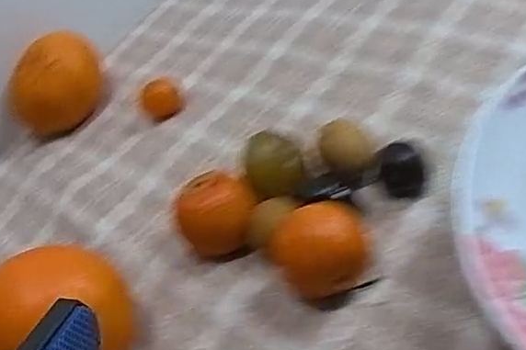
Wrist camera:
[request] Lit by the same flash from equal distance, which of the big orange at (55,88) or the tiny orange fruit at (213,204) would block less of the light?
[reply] the tiny orange fruit
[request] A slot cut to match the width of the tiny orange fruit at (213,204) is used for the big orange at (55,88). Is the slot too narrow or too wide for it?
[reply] too narrow
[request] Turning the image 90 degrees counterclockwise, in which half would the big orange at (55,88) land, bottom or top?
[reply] bottom
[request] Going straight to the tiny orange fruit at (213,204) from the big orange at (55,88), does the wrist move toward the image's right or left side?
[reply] right
